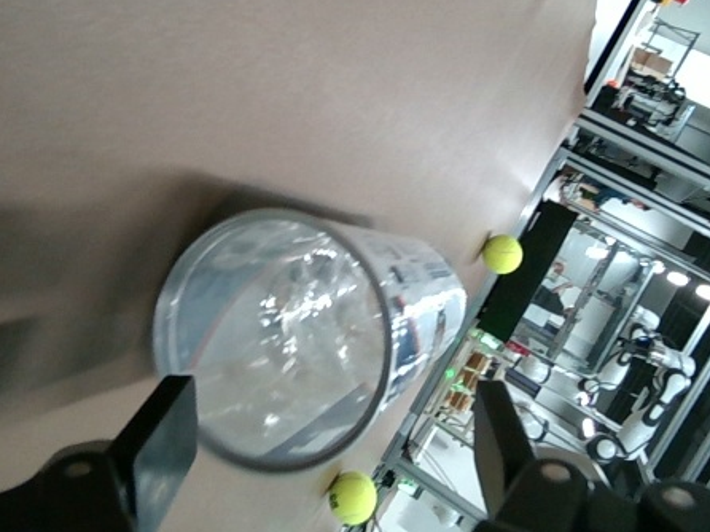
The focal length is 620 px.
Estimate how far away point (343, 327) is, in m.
0.204
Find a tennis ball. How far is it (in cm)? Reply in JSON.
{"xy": [354, 491], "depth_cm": 80.0}
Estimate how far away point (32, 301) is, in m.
0.137
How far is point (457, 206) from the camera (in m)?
0.600
